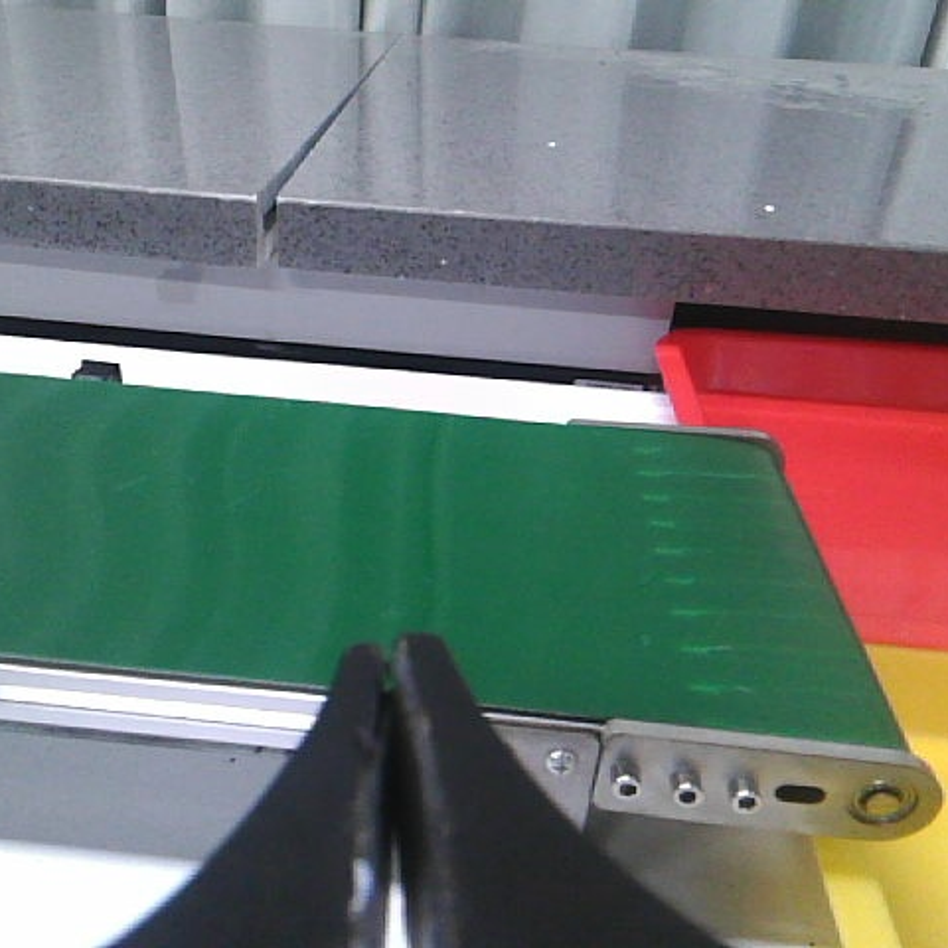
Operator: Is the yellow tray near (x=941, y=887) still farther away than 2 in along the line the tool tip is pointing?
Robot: Yes
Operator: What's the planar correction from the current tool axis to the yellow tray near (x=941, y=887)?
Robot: The sideways and vertical offset from the gripper's axis to the yellow tray near (x=941, y=887) is 6.2 in right and 5.7 in down.
